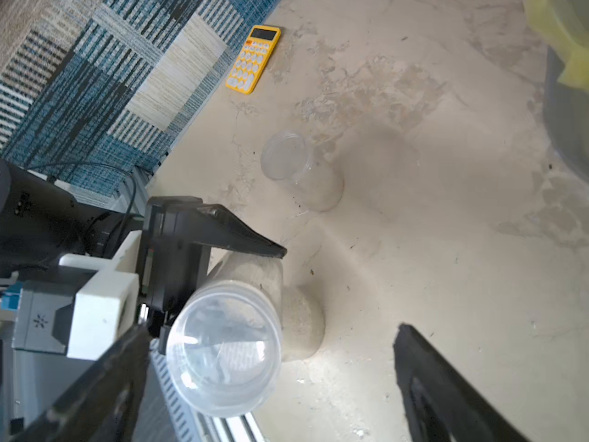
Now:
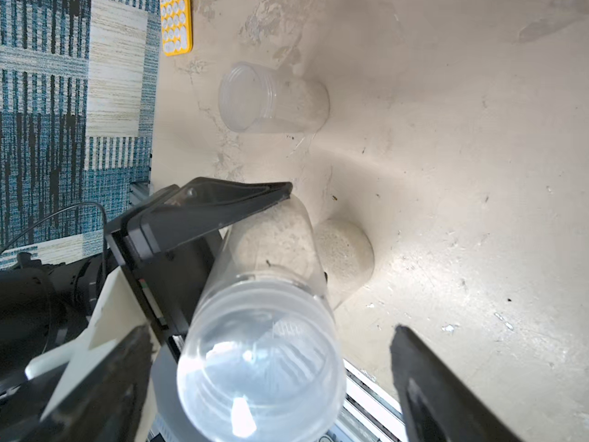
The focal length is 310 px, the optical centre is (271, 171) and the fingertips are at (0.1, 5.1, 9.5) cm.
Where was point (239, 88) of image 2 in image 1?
[284, 147]
